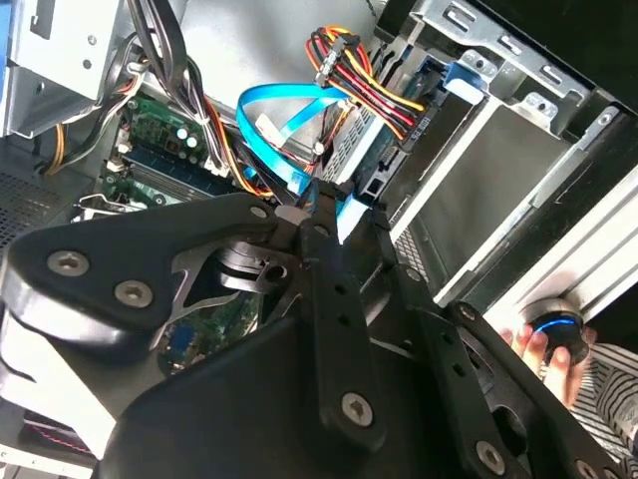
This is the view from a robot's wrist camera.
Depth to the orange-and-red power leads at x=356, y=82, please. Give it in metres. 0.171 metres
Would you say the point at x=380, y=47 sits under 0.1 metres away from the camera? no
